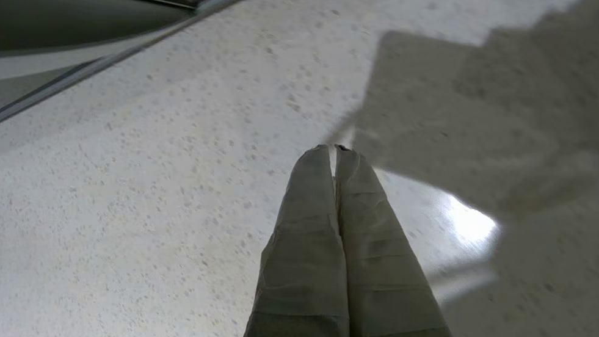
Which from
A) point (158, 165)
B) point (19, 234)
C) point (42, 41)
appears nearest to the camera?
point (42, 41)

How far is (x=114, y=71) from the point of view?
0.820 feet

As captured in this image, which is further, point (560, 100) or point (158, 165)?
point (158, 165)

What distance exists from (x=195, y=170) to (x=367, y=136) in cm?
11.0

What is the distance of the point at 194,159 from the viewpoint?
9.13 inches

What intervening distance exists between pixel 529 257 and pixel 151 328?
0.853ft

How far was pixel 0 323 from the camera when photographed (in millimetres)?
440

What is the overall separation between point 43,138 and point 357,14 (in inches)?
10.64

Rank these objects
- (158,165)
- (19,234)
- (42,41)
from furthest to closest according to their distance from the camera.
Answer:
1. (19,234)
2. (158,165)
3. (42,41)

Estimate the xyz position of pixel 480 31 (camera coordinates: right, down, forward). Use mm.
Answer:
(67, -51, 148)

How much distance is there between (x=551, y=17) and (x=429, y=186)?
0.246ft

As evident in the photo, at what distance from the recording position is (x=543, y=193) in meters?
0.149

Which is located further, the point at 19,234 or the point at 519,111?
the point at 19,234

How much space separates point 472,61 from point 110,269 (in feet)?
0.940

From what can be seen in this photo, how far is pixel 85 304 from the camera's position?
13.04 inches

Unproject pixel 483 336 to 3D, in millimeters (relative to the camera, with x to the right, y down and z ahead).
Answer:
(82, 75, 172)

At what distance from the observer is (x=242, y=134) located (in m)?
0.211

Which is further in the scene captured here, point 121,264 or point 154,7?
point 121,264

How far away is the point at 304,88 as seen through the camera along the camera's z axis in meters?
0.188

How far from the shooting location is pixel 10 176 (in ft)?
1.132

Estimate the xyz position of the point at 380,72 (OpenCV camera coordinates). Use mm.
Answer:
(34, -41, 169)

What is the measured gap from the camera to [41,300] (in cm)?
36.9
